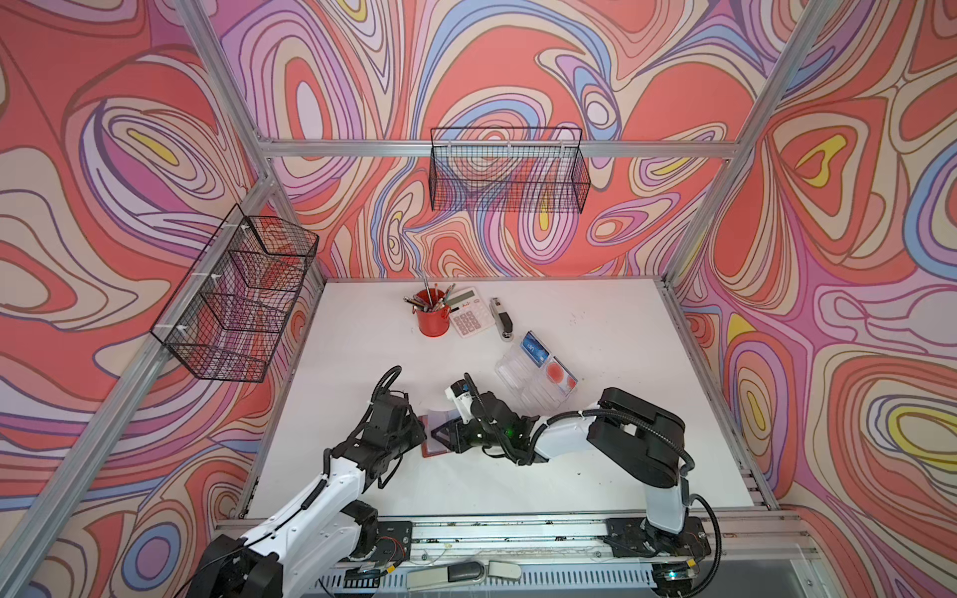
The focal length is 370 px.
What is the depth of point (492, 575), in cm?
69.4
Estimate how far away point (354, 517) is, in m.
0.639
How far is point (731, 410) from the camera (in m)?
0.986
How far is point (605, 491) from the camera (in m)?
0.815
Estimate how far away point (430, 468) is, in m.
0.855
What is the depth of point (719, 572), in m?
0.697
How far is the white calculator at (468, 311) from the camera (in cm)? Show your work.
True size ≈ 16.0 cm
Opposite edges: (456, 289), (479, 333)
Apparent size = √((479 - 456)² + (333 - 289)²) = 50 px
Distance = focal length · true size / apparent size = 370 · 16.0 / 50 = 118.4 cm
